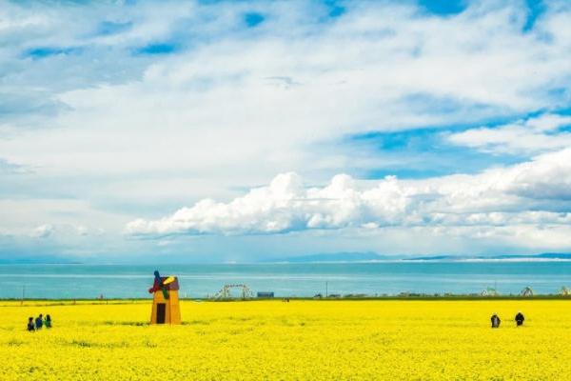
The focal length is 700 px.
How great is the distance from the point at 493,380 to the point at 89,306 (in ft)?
198

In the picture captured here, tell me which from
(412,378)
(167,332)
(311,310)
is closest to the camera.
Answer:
(412,378)

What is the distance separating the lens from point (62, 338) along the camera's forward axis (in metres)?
42.7

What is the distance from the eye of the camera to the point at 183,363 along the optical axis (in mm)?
32250

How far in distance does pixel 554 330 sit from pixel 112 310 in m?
42.8

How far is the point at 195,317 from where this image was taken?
59.4m

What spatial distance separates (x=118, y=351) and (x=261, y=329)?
46.6ft

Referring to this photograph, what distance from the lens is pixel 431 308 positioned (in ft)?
229

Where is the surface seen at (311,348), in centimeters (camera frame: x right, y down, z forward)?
(141, 851, 3794)

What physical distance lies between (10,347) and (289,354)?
628 inches

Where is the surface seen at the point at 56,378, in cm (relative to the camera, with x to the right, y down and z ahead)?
(-915, 752, 2808)

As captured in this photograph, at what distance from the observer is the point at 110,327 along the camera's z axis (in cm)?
5066

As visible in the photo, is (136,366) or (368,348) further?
(368,348)

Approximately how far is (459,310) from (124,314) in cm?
3070

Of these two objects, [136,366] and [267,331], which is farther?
[267,331]

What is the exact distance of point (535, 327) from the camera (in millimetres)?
49250

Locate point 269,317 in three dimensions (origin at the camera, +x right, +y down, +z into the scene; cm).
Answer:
(-132, 1071, 5919)

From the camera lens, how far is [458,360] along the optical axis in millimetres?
33188

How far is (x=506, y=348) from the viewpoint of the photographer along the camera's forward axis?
1471 inches

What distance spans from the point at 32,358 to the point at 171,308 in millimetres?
18341

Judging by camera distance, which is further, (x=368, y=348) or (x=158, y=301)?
(x=158, y=301)

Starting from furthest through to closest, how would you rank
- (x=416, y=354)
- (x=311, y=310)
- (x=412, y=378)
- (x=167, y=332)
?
1. (x=311, y=310)
2. (x=167, y=332)
3. (x=416, y=354)
4. (x=412, y=378)

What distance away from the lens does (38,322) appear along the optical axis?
4906 cm
